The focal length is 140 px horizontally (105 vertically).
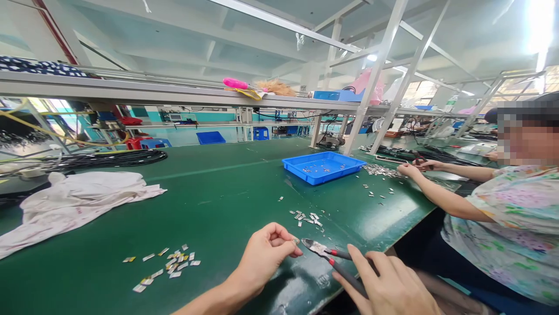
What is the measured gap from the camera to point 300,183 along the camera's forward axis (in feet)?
1.86

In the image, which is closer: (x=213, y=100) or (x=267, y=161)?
(x=213, y=100)

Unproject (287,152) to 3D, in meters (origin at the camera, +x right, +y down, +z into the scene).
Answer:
(0.055, -0.048, 1.001)

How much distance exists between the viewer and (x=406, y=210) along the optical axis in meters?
0.43

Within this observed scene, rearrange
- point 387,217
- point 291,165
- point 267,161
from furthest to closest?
point 267,161 > point 291,165 > point 387,217

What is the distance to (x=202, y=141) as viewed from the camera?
2924 mm

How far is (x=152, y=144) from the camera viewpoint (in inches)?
90.73

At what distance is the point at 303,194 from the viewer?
49.4 centimetres

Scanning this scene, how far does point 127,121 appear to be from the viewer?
230.3 centimetres

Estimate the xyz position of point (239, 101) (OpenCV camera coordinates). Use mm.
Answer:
(-149, -263, 487)

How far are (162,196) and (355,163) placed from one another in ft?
2.87

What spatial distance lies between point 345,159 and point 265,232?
0.72m

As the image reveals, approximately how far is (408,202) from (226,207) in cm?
61.9

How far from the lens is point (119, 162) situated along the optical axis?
74.0cm

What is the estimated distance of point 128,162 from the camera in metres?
0.72

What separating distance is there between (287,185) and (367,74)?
3.238ft

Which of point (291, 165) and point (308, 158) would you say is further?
point (308, 158)

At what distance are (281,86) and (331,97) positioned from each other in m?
0.29

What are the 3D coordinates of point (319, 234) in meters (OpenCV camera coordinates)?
(0.098, 0.255, 0.334)

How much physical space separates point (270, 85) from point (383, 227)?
0.71 metres

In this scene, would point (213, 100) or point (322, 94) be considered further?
point (322, 94)

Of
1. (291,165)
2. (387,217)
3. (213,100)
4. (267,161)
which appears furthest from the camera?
(267,161)

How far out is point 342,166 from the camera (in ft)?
2.41
